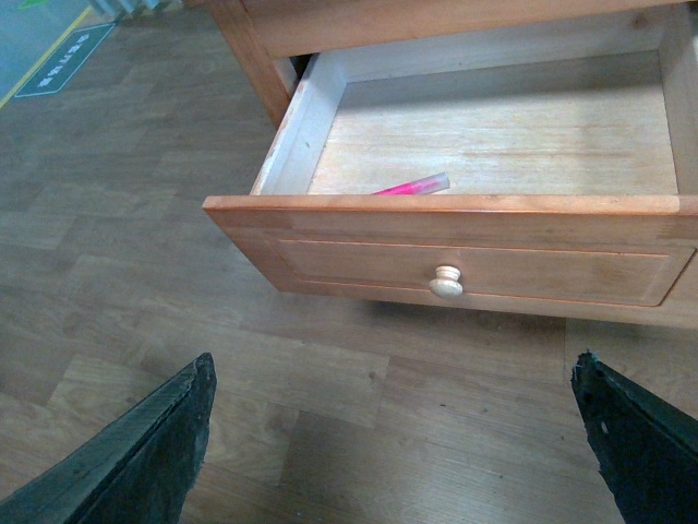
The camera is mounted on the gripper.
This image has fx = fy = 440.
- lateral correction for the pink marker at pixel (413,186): right
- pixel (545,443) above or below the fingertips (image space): below
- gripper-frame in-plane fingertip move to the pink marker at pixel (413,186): right: 2.0 in, down: 2.8 in
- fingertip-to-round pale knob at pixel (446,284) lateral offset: right: 2.4 in
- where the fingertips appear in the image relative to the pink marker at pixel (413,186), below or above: below
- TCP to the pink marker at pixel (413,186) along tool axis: 12.7 in
